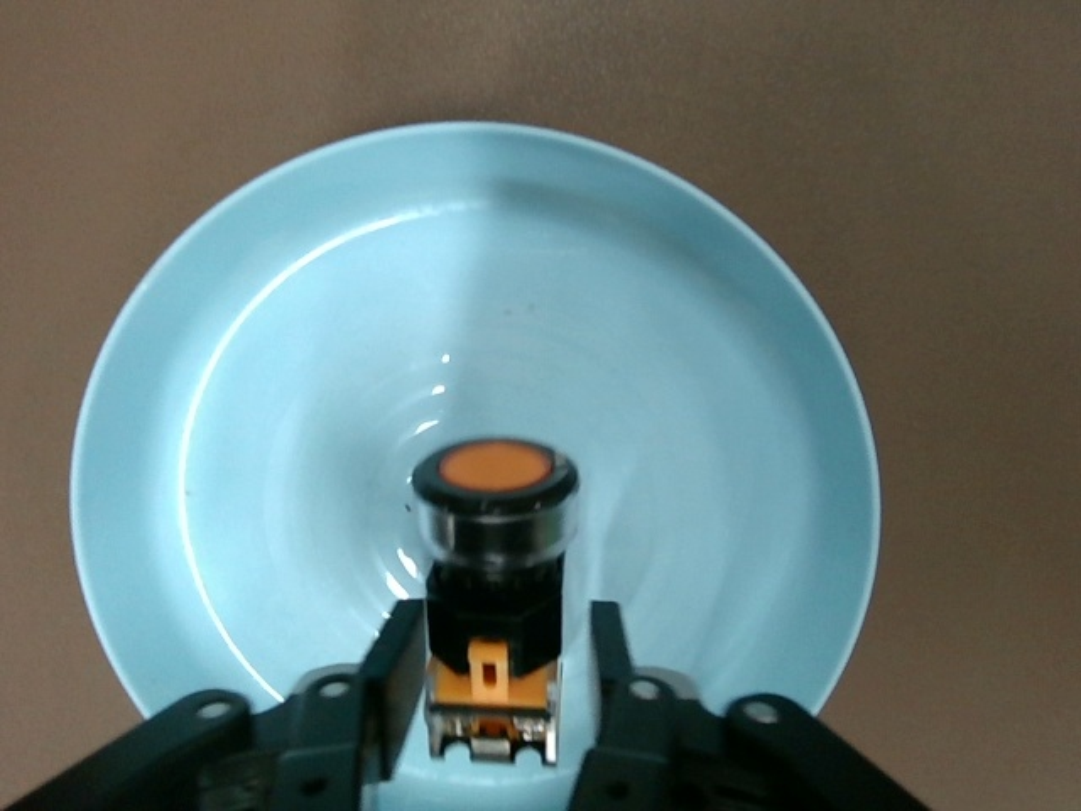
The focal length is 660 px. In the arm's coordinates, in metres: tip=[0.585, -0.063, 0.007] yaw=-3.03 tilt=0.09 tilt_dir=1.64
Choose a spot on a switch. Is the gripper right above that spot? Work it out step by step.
Switch: at (495, 507)
Going straight down, the gripper lands at: (504, 660)
Error right in the picture ≈ 0.002 m
Error up in the picture ≈ 0.050 m
Picture right, in the arm's axes = (cos(yaw), sin(yaw)) = (cos(-3.03), sin(-3.03)) = (-0.994, -0.111)
Picture up, in the arm's axes = (-sin(yaw), cos(yaw)) = (0.111, -0.994)
Move = error right × picture right + error up × picture up = 0.002 × (-0.994, -0.111) + 0.050 × (0.111, -0.994) = (0.004, -0.050) m
New position = tip + move = (0.585, -0.063) + (0.004, -0.050) = (0.589, -0.113) m
Distance to move = √(0.004² + (-0.050)²) = 0.050 m
Lined up (within 0.02 m)? 0.050 ≥ 0.02, so no
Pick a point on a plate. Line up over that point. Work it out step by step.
Plate: at (304, 389)
Going straight down, the gripper lands at: (504, 660)
Error right in the picture ≈ -0.048 m
Error up in the picture ≈ 0.069 m
Picture right, in the arm's axes = (cos(yaw), sin(yaw)) = (cos(-3.03), sin(-3.03)) = (-0.994, -0.111)
Picture up, in the arm's axes = (-sin(yaw), cos(yaw)) = (0.111, -0.994)
Move = error right × picture right + error up × picture up = -0.048 × (-0.994, -0.111) + 0.069 × (0.111, -0.994) = (0.055, -0.063) m
New position = tip + move = (0.585, -0.063) + (0.055, -0.063) = (0.640, -0.126) m
Distance to move = √(0.055² + (-0.063)²) = 0.084 m
Lined up before the move (within 0.02 m)? 0.084 ≥ 0.02, so no
